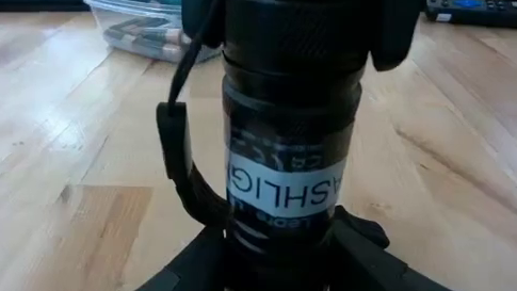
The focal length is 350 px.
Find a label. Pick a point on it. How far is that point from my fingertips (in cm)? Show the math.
Where the fingertips would meet: pixel (276, 237), depth ≈ 11.0 cm
Label: pixel (289, 194), depth ≈ 7.1 cm
Forward = object depth - fingertip depth = 7.1 - 11.0 = -3.9 cm
Right of the fingertips ≈ -0.1 cm
Down from the fingertips ≈ -1.5 cm
Total distance = √(forward² + right² + down²) = √((-3.9)² + (-0.1)² + (-1.5)²) = 4.2 cm
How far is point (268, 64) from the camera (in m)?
0.06
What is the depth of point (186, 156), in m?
0.07
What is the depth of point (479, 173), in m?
0.18
